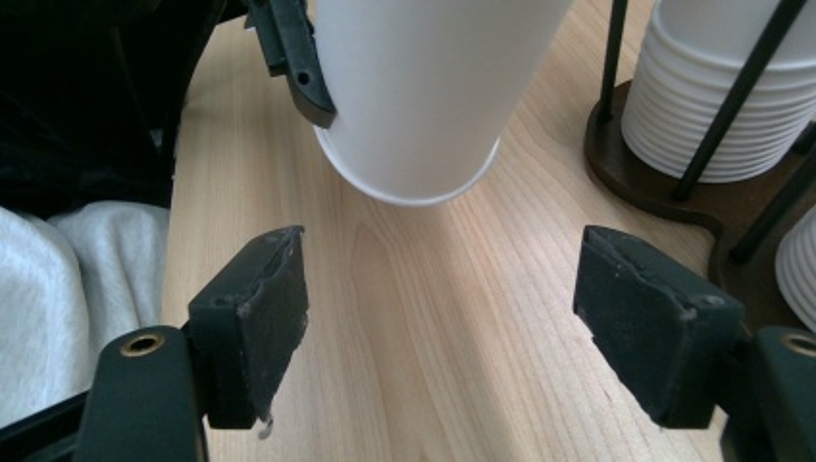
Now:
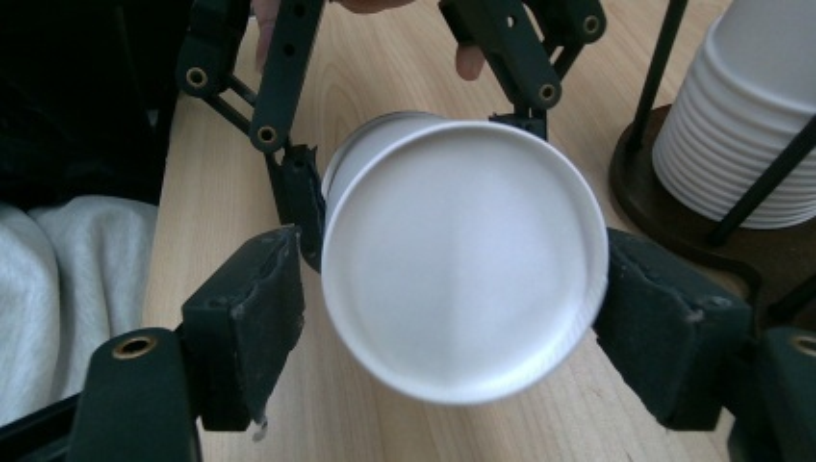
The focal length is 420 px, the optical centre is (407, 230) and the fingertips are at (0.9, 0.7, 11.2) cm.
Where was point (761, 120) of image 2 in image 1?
[709, 81]
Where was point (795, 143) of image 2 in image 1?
[730, 98]
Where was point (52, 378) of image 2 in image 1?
[87, 352]
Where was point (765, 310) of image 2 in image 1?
[726, 256]
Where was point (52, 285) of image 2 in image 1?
[78, 275]
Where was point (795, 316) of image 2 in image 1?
[753, 256]
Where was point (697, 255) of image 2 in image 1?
[665, 211]
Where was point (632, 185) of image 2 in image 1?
[604, 153]
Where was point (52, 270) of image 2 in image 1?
[76, 263]
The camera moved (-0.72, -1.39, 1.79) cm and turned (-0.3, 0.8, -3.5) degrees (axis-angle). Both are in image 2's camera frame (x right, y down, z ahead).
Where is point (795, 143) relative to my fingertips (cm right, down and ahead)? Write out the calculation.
Same point in image 1: (730, 98)
Lens distortion: small
Corrected for the turn = (730, 98) rotated by (0.3, -0.8, 3.5) degrees = (729, 117)
Disparity in x = 729 − 795 = -66 px
Pixels from centre = 729 − 407 = 322 px
Depth = (focal length × move right − pixels from centre × move ahead) ÷ disparity = (420 × (-0.72) − 322 × 1.79) ÷ (-66) = (-302.4 − 576.38) ÷ (-66) = -878.78 ÷ (-66) = 13.3 cm
Right of the camera = (x − centre x) × depth ÷ focal length = (795 − 407) × 13.3 ÷ 420 = 12.3 cm
Down from the camera = (y − centre y) × depth ÷ focal length = (143 − 230) × 13.3 ÷ 420 = -2.8 cm
From the fingertips = (right, down, depth) − fingertips = (12.3, -2.8, 13.3) − (0.9, 0.7, 11.2) = (11.4, -3.5, 2.1) cm
If I closed now, would that point be between the fingertips? no
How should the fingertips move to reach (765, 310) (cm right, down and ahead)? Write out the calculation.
Same point in image 1: (726, 256)
Lens distortion: small
Corrected for the turn = (726, 256) rotated by (0.3, -0.8, 3.5) degrees = (715, 273)
Disparity in x = 715 − 765 = -50 px
Pixels from centre = 715 − 407 = 308 px
Depth = (focal length × move right − pixels from centre × move ahead) ÷ disparity = (420 × (-0.72) − 308 × 1.79) ÷ (-50) = (-302.4 − 551.32) ÷ (-50) = -853.72 ÷ (-50) = 17.1 cm
Right of the camera = (x − centre x) × depth ÷ focal length = (765 − 407) × 17.1 ÷ 420 = 14.6 cm
Down from the camera = (y − centre y) × depth ÷ focal length = (310 − 230) × 17.1 ÷ 420 = 3.3 cm
From the fingertips = (right, down, depth) − fingertips = (14.6, 3.3, 17.1) − (0.9, 0.7, 11.2) = (13.7, 2.6, 5.9) cm
If I closed now, would that point be between the fingertips? no
